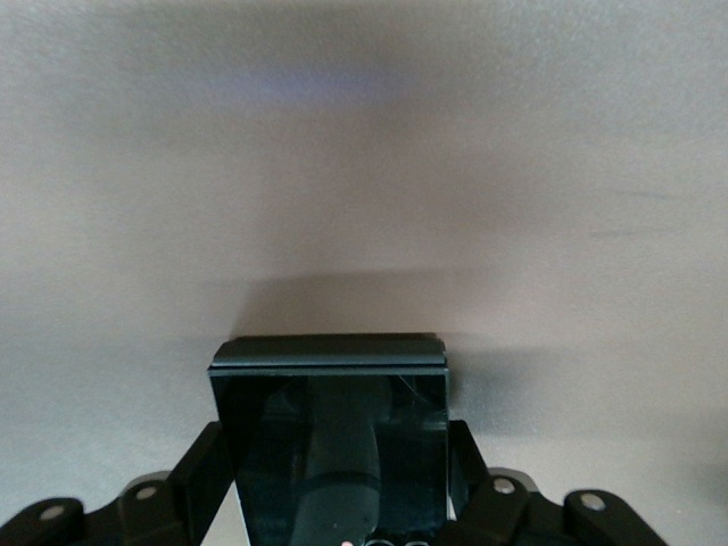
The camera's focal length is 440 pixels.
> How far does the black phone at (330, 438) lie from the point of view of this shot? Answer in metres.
0.137 metres.
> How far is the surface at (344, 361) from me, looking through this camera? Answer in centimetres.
12.9 centimetres.
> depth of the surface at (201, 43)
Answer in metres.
0.102 metres.
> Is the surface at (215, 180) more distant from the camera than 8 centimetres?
Yes.
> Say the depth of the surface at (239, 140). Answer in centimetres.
11.2 centimetres.
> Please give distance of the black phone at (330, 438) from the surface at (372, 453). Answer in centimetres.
1.4 centimetres.
